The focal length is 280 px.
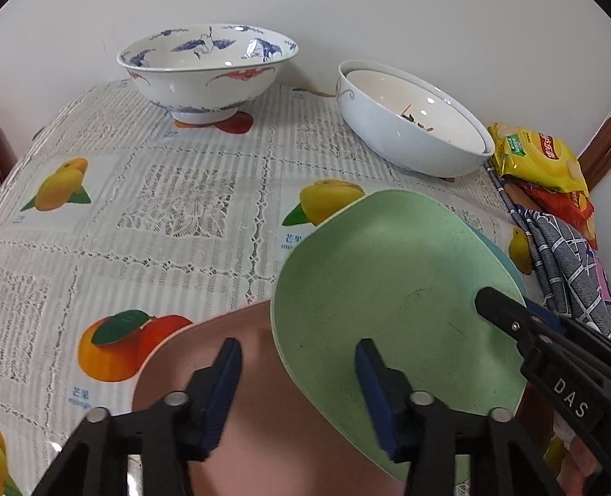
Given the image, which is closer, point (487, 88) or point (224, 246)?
point (224, 246)

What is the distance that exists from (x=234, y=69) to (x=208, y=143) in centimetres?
7.9

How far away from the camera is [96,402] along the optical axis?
107mm

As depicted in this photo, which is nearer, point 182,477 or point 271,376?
point 182,477

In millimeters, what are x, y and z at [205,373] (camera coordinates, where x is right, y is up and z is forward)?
(-33, -41, 82)

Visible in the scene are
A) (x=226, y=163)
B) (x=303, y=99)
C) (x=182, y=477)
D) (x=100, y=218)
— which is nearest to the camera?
(x=182, y=477)

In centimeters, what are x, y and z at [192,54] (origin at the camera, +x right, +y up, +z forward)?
(-13.5, 24.3, 26.6)

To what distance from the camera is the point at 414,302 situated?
0.488 feet

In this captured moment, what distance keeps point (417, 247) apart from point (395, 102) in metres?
0.270

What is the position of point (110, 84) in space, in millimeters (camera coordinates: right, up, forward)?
(-276, 247, 282)

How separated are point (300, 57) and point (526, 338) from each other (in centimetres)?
39.0

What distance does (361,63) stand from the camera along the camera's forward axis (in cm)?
29.5

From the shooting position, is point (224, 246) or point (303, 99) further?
point (303, 99)

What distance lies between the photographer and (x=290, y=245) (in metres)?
0.192

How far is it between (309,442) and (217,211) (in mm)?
162

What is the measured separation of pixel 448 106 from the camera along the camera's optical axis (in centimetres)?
31.4

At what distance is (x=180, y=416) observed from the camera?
0.061m

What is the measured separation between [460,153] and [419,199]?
11.3 cm

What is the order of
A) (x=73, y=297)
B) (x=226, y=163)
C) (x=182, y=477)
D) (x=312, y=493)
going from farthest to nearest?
(x=226, y=163)
(x=73, y=297)
(x=312, y=493)
(x=182, y=477)

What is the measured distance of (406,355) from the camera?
0.135 meters

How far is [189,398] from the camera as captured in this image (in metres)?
0.067

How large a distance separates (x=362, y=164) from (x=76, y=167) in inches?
11.01

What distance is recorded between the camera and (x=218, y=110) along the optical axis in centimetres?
22.8
